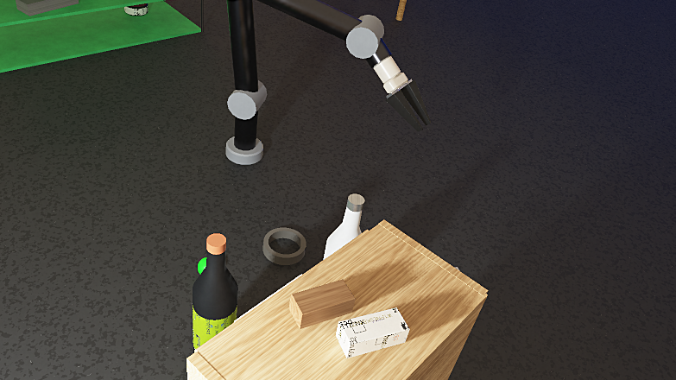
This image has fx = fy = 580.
> Which is nearest the camera out of the bottle seen at column 213, row 294 and the spot at column 298, row 237?
Options: the spot at column 298, row 237 | the bottle seen at column 213, row 294
the bottle seen at column 213, row 294
> What's the distance to the box seen at column 371, row 332 from the camera position?
Options: 219 cm | 32 cm | 61 cm | 115 cm
61 cm
> Please compare the block seen at column 321, row 303 and the spot at column 108, row 261 and say which is nearer to the camera.
Options: the block seen at column 321, row 303 | the spot at column 108, row 261
the block seen at column 321, row 303
> Estimate depth: the spot at column 236, row 229.
Options: 19 cm | 70 cm | 135 cm | 36 cm
135 cm
> How far from the camera would you say the spot at column 232, row 351 is?
Options: 59 cm | 37 cm
59 cm
> How far off is the spot at column 408, row 372 from whoever took this picture?
Options: 164 cm | 61 cm | 270 cm | 100 cm
61 cm
> how far the spot at column 232, row 351 from the bottle seen at column 213, row 294
Options: 36 cm | 17 cm | 73 cm
36 cm
